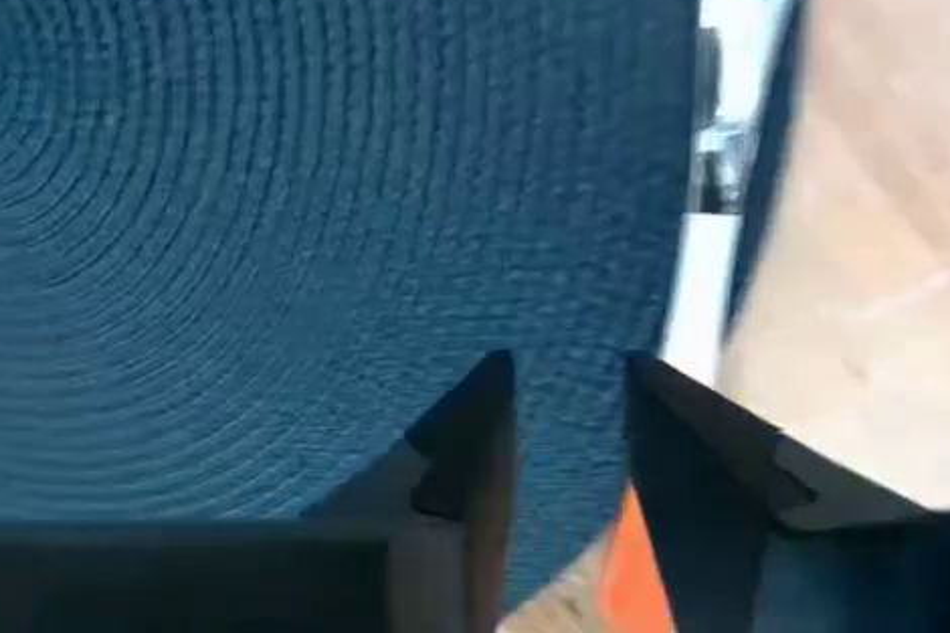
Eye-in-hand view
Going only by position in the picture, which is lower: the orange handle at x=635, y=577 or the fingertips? the orange handle at x=635, y=577
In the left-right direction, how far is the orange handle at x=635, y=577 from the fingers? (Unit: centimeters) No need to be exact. right by 2 centimeters
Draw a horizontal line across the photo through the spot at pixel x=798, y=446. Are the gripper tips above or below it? above
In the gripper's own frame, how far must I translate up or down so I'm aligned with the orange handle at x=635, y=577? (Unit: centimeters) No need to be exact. down by 7 centimeters
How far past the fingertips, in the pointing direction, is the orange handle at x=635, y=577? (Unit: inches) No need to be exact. roughly 1 inch
